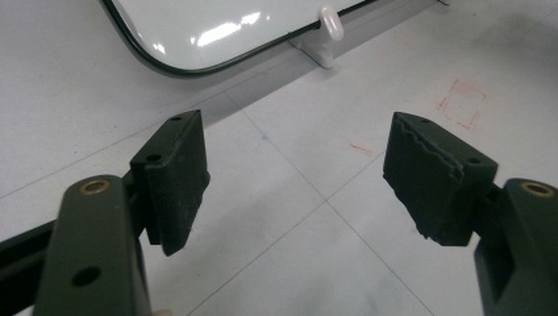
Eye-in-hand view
what is distance of the spot at (466, 206) to the camera
(Unit: centimeters) Answer: The camera is 7.7 cm from the spot at (466, 206).
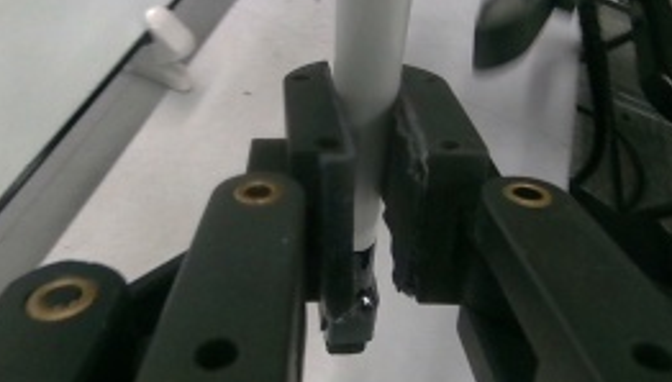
what is distance of the spot at (557, 132) to the camera
(Unit: centimeters) Answer: The camera is 28.7 cm from the spot at (557, 132).
